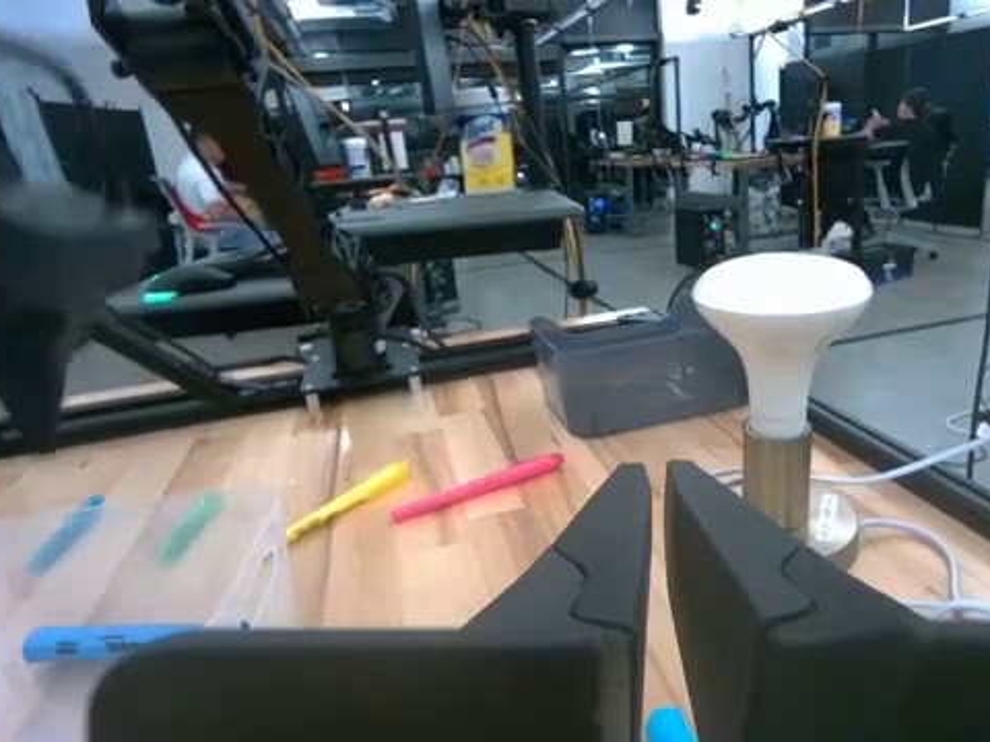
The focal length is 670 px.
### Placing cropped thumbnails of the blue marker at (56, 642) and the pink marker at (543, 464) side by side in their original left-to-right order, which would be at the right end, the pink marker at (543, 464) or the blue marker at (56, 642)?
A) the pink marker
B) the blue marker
A

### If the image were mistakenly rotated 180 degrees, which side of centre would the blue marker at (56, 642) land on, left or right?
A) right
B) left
A

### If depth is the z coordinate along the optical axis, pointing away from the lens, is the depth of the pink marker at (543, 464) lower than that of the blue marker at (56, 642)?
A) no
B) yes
A

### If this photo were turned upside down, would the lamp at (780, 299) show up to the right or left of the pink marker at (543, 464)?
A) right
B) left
B

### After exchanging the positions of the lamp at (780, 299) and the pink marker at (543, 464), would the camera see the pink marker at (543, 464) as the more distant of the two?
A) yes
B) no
B

